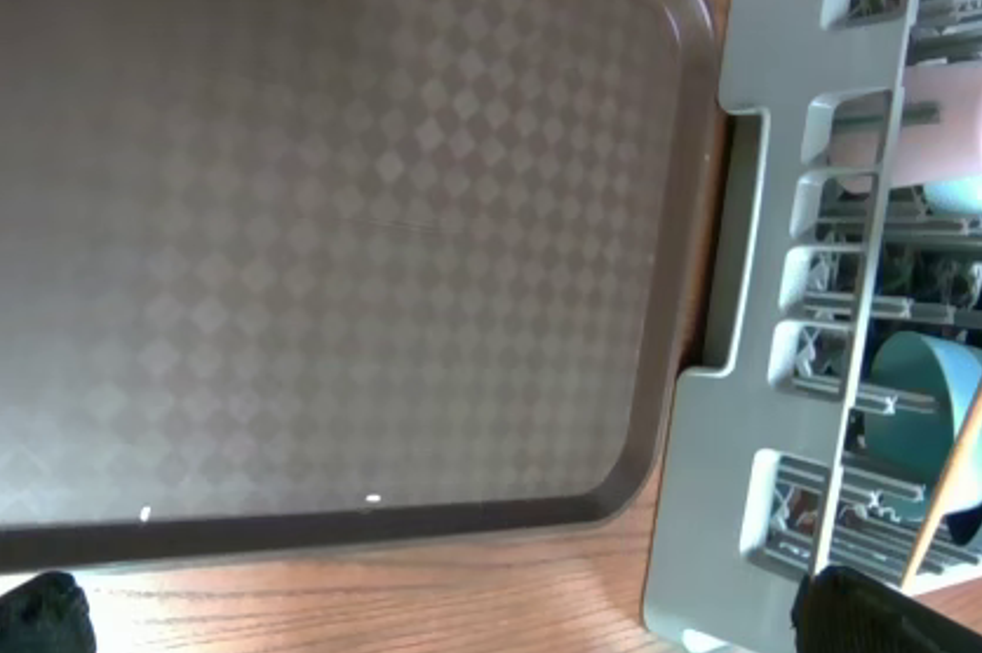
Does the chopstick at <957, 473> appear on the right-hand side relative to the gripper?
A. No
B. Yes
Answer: B
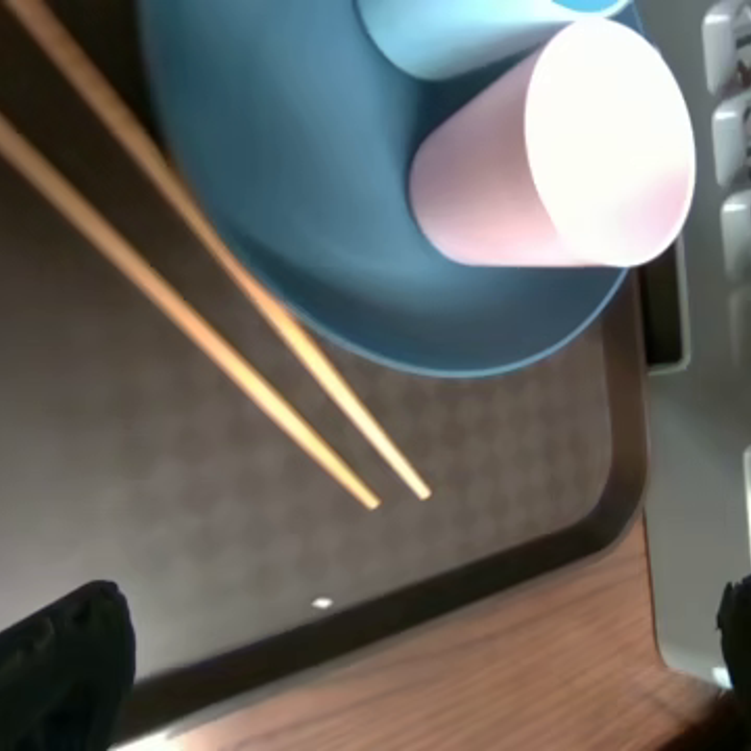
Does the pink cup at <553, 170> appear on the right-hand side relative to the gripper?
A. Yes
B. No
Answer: A
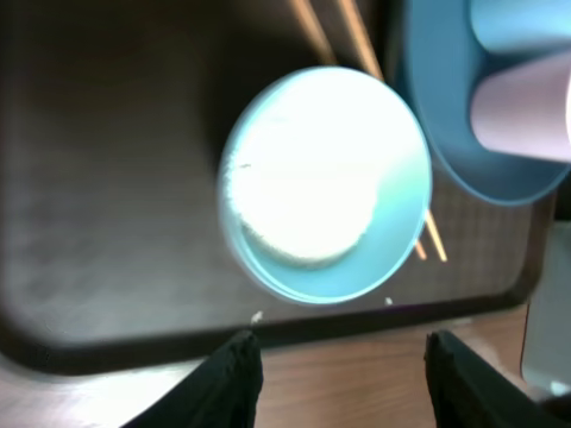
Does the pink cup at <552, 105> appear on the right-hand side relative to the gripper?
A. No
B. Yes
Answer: B
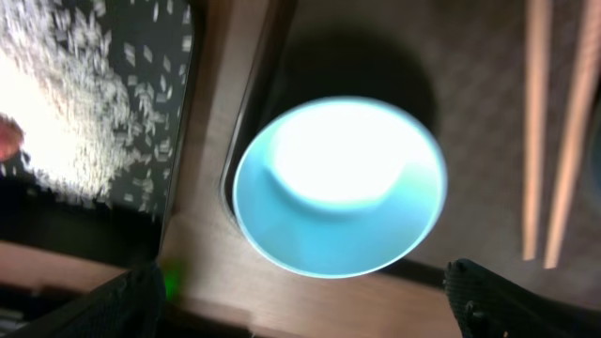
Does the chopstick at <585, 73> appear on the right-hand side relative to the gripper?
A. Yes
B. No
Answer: A
